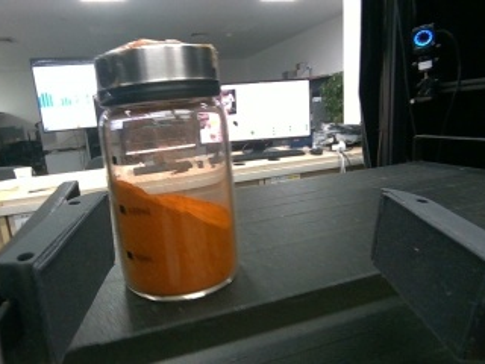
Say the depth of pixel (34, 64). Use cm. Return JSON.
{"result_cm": 390}
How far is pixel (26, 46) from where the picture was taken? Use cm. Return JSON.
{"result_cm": 463}
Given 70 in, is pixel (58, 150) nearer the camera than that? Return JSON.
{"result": false}
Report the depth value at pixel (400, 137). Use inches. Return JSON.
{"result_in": 47}
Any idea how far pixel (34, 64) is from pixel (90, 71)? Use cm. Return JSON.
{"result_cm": 68}
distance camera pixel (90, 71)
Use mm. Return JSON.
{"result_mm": 4039}
